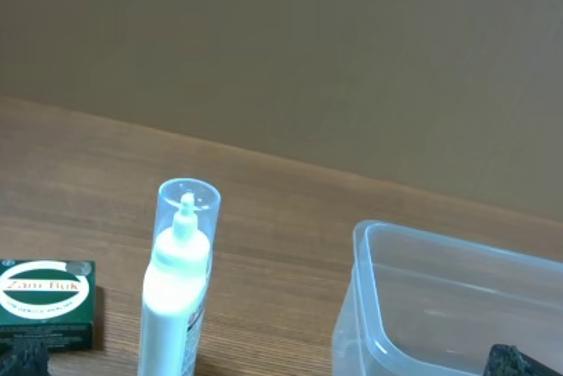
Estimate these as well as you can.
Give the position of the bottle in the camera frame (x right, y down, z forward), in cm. -4.3, 4.4, 20.9
